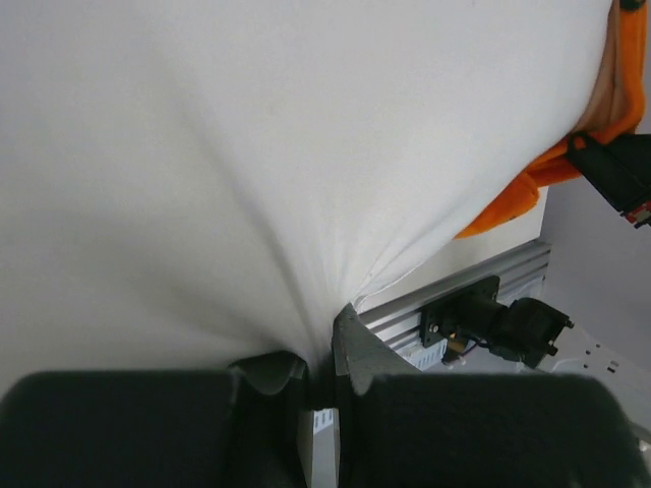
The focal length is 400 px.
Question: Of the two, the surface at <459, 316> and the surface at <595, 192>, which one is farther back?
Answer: The surface at <595, 192>

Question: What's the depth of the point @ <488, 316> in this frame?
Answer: 22.8 in

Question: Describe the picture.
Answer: A dark gripper pinches a large piece of white fabric, with orange cloth, a metal rail and black equipment to the right.

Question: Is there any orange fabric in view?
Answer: Yes, at the upper right.

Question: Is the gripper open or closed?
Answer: Closed, pinching fabric.

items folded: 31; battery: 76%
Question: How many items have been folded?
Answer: 31 items have been folded.

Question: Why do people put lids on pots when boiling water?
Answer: A lid traps heat, so the water boils faster.

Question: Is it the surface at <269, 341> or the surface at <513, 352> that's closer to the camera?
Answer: The surface at <269, 341>

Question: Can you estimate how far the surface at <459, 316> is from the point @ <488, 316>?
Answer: 1.7 in

